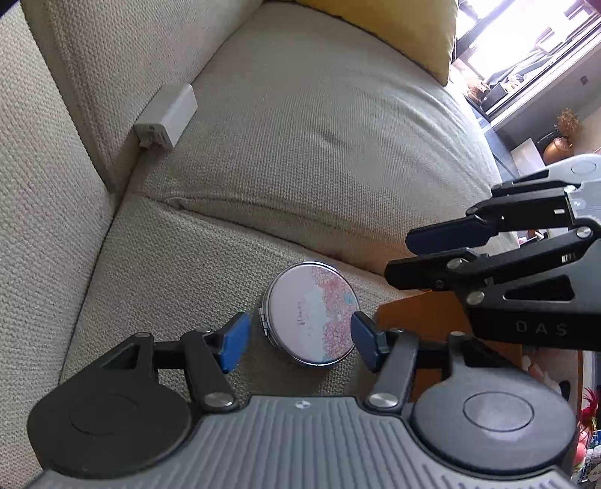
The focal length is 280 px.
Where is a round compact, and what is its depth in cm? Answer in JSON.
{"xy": [310, 314], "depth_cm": 16.7}
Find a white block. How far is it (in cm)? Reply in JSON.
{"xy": [167, 111], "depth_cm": 17.0}
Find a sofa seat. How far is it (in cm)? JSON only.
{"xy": [308, 124], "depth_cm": 23.3}
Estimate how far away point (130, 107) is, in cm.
14.9
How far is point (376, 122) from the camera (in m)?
0.27
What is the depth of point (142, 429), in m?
0.05
